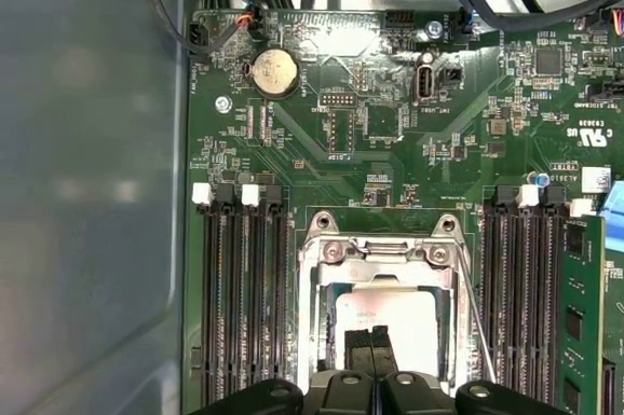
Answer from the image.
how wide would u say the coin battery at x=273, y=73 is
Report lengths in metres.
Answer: Approx. 0.023 metres.
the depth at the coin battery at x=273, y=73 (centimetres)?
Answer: Approx. 18.8 centimetres.
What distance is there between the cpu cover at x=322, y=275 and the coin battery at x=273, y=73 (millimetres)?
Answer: Approx. 91 millimetres.
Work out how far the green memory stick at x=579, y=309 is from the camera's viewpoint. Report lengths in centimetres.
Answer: Approx. 17.0 centimetres.
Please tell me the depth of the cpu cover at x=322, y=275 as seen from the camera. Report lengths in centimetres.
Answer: Approx. 18.6 centimetres.
